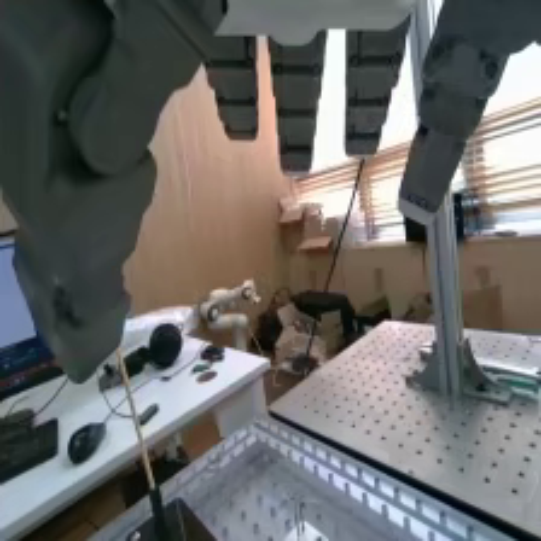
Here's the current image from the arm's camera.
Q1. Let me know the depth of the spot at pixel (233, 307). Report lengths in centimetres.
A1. 312.5 centimetres

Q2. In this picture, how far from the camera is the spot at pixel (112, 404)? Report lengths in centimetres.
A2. 88.1 centimetres

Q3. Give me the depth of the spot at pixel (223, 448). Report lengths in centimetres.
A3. 49.8 centimetres

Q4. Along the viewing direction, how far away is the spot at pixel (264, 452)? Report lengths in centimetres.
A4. 46.9 centimetres

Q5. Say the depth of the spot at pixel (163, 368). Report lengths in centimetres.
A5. 104.4 centimetres

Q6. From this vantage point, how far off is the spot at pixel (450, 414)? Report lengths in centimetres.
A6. 45.4 centimetres

